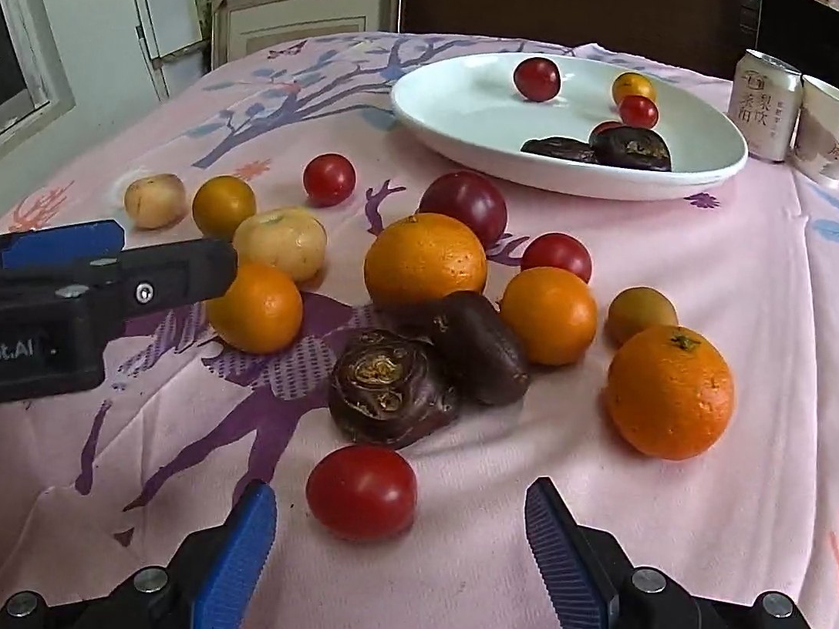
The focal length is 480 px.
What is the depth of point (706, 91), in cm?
38.4
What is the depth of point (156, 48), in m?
1.06
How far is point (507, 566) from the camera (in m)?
0.13
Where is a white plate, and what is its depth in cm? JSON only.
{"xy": [461, 106], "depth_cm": 33.3}
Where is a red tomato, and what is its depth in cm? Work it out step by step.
Position in the image: (362, 489)
Endpoints: (305, 492), (416, 492)
Size in pixels = 416 - 305 = 111 px
Real size: about 3.1 cm
Distance = focal length * real size / size in pixels = 480 * 3.1 / 111 = 13.4 cm
